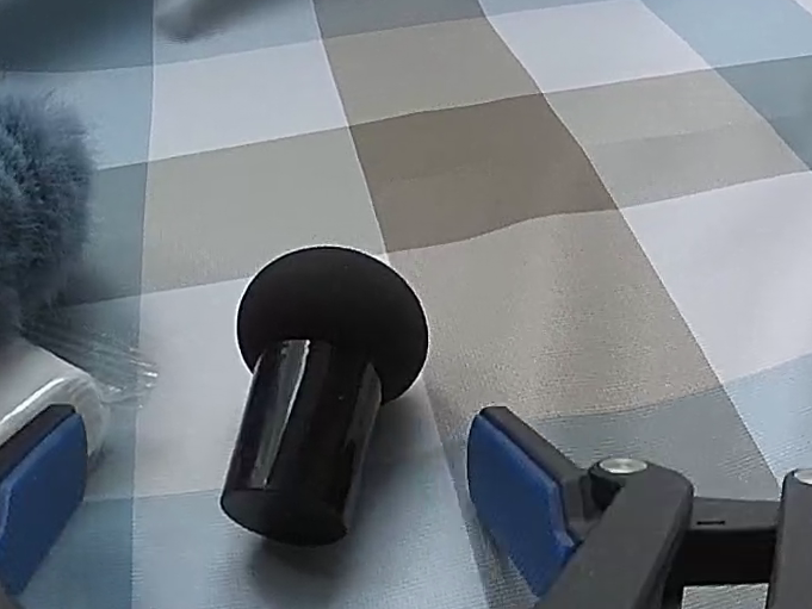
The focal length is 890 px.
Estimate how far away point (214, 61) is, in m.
0.311
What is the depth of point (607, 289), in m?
0.196
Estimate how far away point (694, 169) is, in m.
0.226
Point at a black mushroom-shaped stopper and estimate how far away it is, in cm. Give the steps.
Position in the image: (321, 386)
Endpoints: (313, 547), (339, 247)
Size in the image = √((339 − 313)² + (547 − 247)²) = 301 px
True size ≈ 5.6 cm
Depth = focal length × true size ÷ size in the image = 890 × 5.6 ÷ 301 = 16.6 cm
